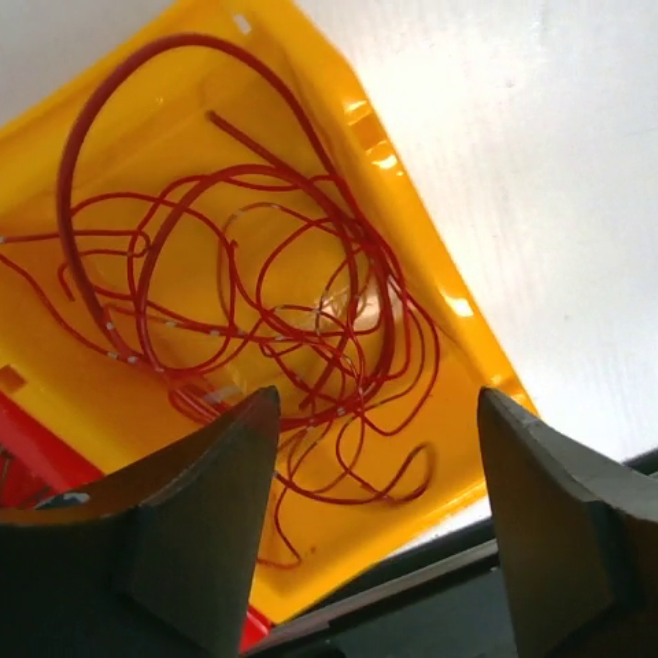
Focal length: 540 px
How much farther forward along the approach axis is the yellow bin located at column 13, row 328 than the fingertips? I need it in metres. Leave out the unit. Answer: 0.011
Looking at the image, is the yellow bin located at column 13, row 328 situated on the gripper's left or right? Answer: left
